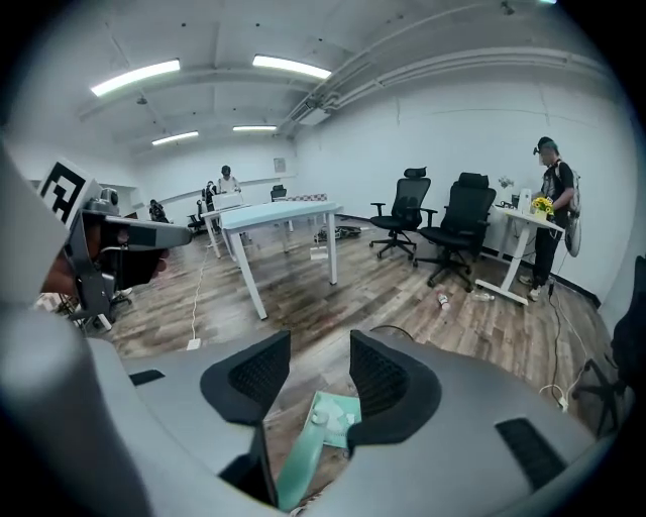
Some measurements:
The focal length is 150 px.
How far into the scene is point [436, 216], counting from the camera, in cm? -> 223.9
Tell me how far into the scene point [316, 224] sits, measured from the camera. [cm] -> 371.1
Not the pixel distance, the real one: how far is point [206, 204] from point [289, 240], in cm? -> 284.8
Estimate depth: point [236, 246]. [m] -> 0.821
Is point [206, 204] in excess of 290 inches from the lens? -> no
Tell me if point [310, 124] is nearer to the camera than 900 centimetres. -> yes
